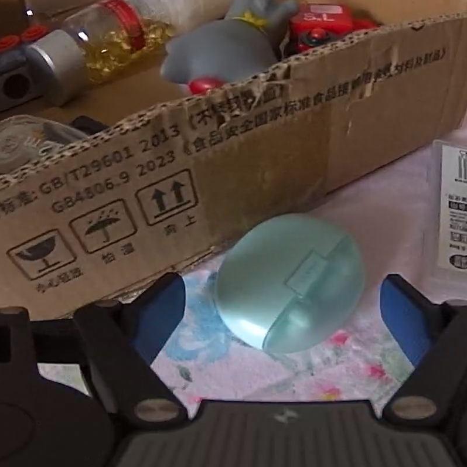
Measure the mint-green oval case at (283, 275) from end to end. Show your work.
Actual size: about 4.8 cm
Edge pixels: (246, 234), (334, 331)
Apparent size = sqrt((334 - 246)^2 + (331 - 234)^2) = 131 px
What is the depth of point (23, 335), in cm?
7.6
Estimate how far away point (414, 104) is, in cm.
18.8
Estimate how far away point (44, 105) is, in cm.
23.1
